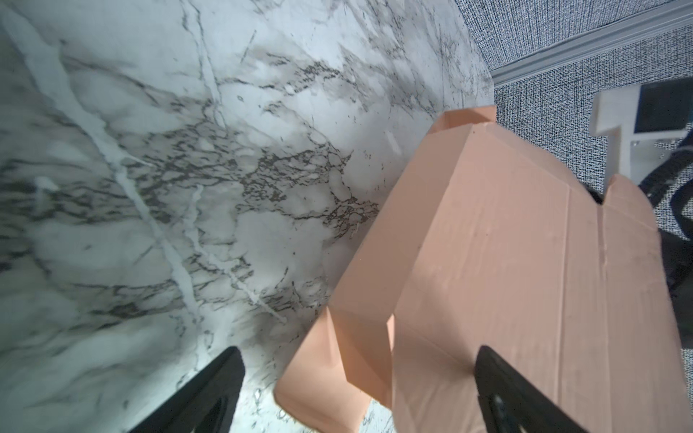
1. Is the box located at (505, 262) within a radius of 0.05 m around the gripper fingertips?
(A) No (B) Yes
(A) No
